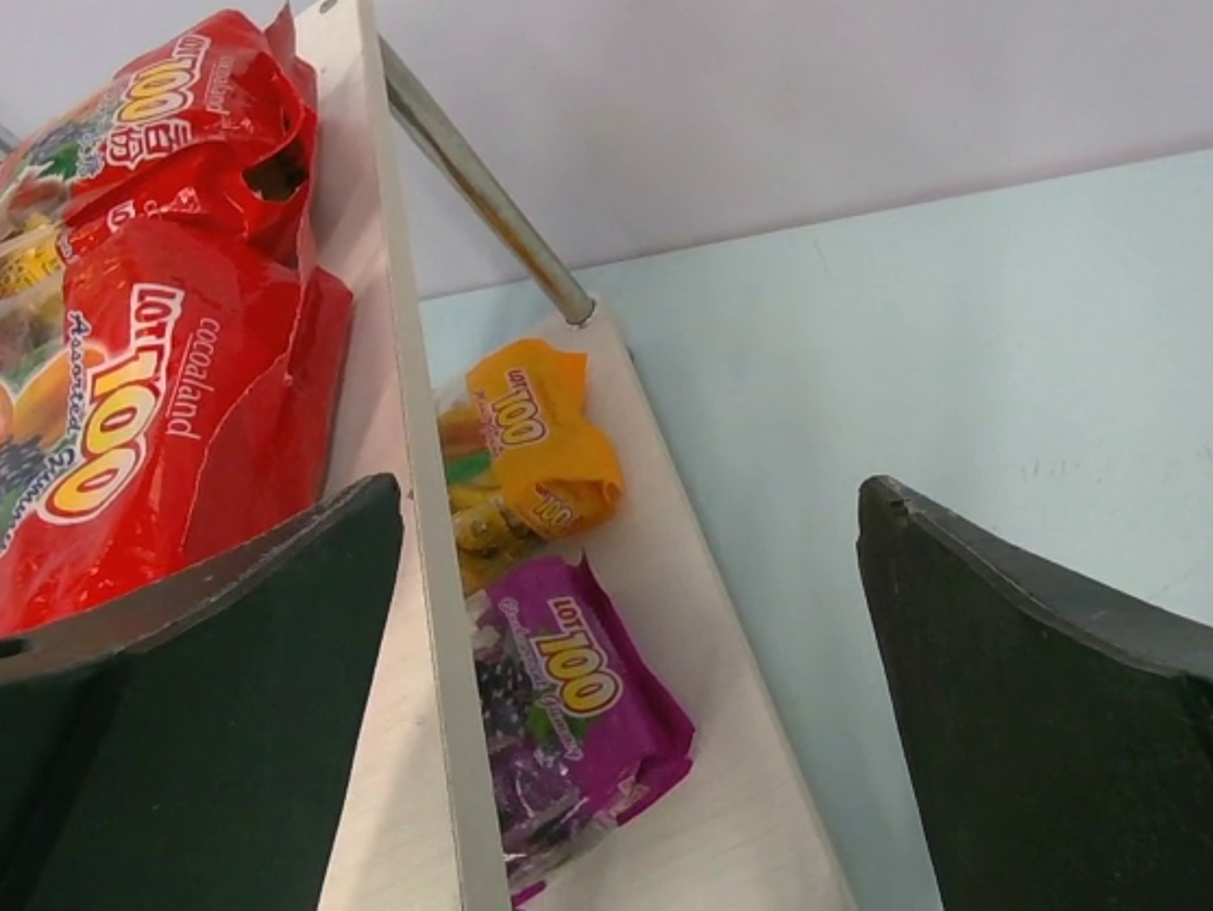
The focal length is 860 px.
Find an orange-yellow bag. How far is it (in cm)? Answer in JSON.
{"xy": [532, 476], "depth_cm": 51.0}
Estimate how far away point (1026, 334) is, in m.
0.556
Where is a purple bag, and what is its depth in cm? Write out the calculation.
Position in the image: (591, 735)
Edge pixels: (476, 617), (614, 827)
Size in pixels = √((614 - 476)² + (827 - 617)²) = 251 px
Physical size ≈ 12.8 cm
Distance from the camera = focal length · physical size / size in pixels = 860 · 12.8 / 251 = 43.9 cm
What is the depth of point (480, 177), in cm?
55.4
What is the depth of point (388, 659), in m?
0.196
